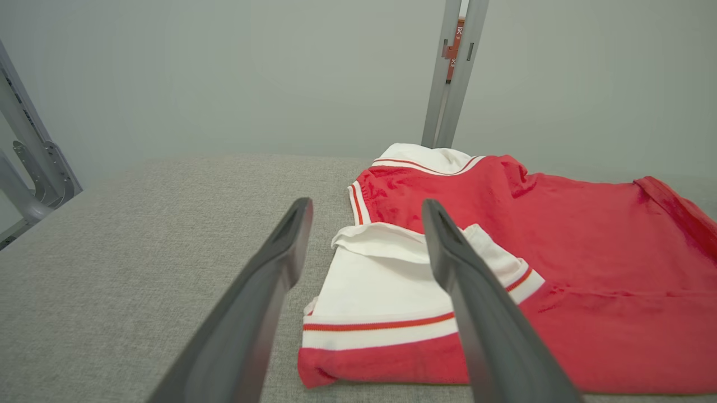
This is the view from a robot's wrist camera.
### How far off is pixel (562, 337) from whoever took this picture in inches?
6.7

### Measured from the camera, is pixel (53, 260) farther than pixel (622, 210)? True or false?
False

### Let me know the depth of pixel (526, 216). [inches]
11.0

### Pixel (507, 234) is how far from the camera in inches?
9.4

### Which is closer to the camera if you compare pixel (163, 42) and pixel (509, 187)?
pixel (509, 187)

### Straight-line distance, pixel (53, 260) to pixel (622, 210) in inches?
22.0

